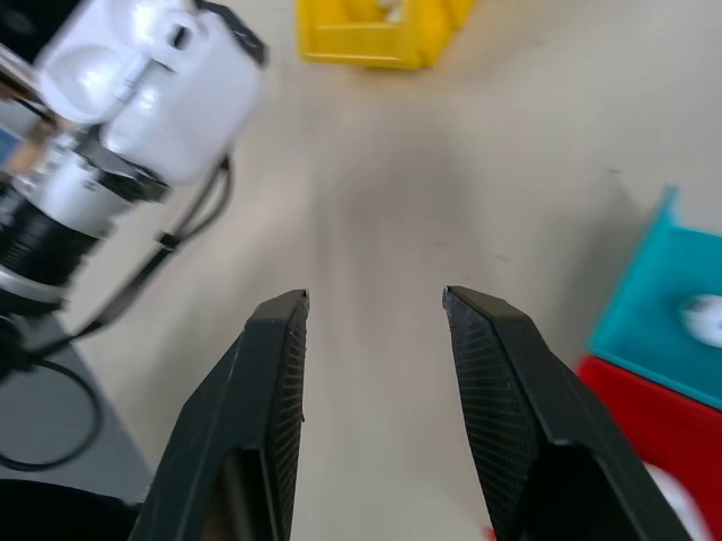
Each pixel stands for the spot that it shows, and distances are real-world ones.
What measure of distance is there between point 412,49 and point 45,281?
0.888ft

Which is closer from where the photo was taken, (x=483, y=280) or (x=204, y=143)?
(x=204, y=143)

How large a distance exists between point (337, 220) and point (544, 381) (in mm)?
250

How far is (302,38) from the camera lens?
33.9 centimetres

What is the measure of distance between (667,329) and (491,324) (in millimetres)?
147

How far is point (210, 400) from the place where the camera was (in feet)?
0.21

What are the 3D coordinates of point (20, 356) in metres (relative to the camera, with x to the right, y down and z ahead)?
(-0.201, 0.053, 0.266)

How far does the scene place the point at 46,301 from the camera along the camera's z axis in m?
0.26

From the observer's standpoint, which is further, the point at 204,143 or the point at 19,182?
the point at 19,182

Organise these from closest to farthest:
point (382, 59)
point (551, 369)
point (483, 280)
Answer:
1. point (551, 369)
2. point (483, 280)
3. point (382, 59)

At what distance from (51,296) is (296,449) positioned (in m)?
0.25

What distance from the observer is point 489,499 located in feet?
0.25

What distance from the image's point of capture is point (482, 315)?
0.08 metres

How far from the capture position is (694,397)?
5.60 inches

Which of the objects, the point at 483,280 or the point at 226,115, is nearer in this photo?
the point at 226,115

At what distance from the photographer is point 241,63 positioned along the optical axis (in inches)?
5.13

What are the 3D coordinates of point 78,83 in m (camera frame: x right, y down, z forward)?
(-0.078, -0.053, 0.125)

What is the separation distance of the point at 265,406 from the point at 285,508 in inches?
0.83

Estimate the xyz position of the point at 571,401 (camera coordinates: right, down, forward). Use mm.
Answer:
(30, 18, 60)

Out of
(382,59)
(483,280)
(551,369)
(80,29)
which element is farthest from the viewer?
(382,59)

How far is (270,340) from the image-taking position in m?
0.07

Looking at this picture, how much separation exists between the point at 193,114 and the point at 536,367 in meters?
0.12

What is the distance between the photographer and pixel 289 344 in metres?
0.07
